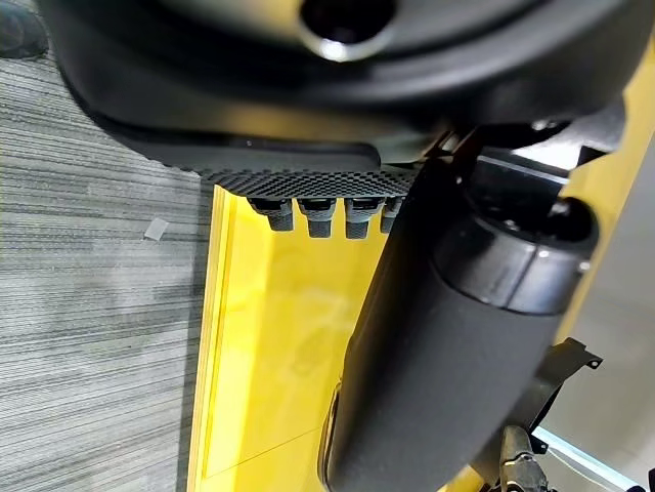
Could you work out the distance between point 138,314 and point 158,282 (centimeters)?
6.9
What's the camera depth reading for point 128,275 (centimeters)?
55.8
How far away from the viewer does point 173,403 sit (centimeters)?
68.1
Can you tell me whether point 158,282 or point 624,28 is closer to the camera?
point 624,28
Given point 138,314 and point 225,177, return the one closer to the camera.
point 225,177
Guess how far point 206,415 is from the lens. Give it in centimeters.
54.8
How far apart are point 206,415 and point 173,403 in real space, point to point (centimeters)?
19.2
